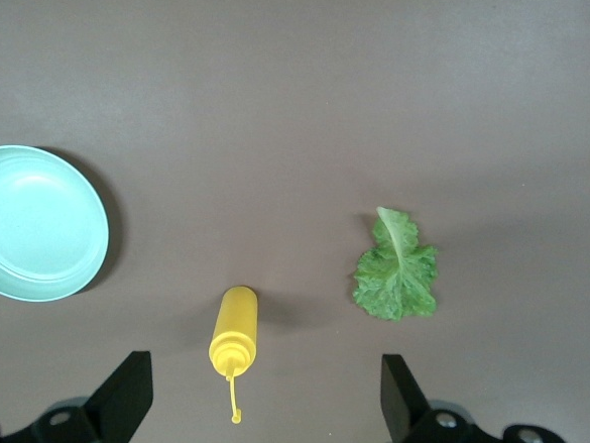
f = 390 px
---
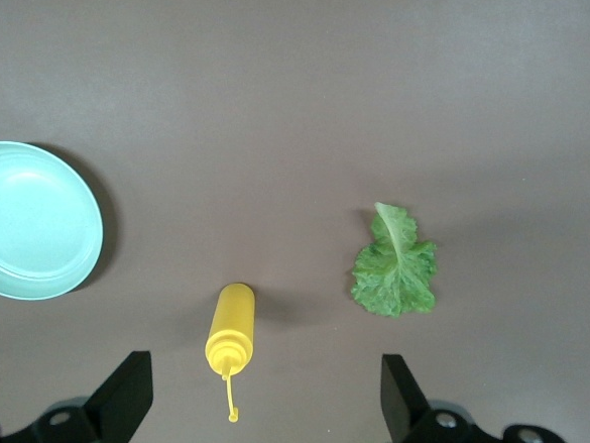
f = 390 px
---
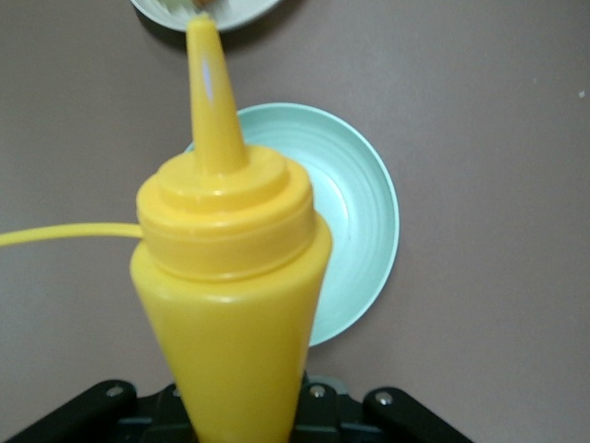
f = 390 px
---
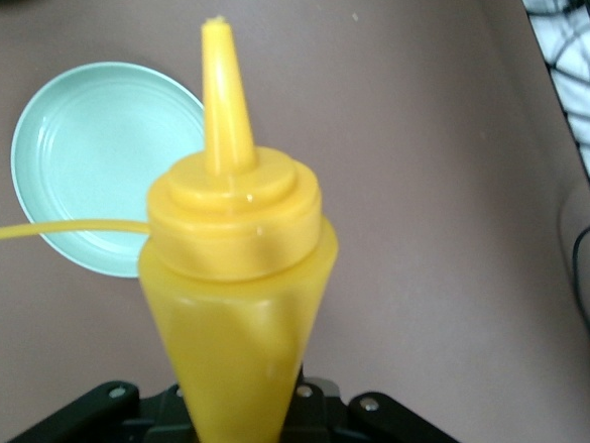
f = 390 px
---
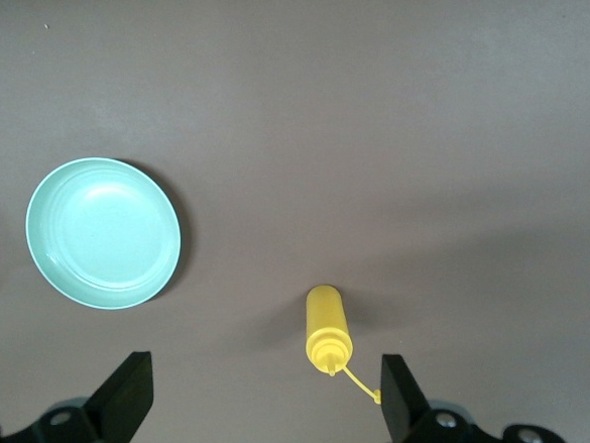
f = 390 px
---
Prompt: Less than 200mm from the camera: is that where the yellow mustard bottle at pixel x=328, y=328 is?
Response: no

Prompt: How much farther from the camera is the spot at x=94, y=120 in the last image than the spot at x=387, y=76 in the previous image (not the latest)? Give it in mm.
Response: 110mm

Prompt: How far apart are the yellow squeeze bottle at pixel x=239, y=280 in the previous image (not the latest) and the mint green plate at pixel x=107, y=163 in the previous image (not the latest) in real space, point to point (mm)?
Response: roughly 354mm

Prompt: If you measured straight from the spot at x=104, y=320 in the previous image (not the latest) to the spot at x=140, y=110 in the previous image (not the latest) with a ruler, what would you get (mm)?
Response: roughly 227mm

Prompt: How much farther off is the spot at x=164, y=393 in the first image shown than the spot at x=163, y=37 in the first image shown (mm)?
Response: roughly 112mm

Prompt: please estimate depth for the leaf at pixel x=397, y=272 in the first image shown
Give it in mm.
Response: roughly 502mm

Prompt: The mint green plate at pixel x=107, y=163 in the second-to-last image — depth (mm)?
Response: roughly 376mm

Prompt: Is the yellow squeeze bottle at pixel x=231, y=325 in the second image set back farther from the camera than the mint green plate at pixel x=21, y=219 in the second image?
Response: no

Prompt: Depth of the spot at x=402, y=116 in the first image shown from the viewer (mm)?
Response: roughly 479mm

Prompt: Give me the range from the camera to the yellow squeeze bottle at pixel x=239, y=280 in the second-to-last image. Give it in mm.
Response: roughly 74mm

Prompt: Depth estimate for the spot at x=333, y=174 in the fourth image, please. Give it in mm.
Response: roughly 400mm

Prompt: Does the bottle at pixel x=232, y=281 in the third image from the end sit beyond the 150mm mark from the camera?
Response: no

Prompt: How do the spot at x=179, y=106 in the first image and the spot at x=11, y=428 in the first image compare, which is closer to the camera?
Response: the spot at x=179, y=106 in the first image

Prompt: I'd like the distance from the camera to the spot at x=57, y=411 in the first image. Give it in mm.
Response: roughly 112mm

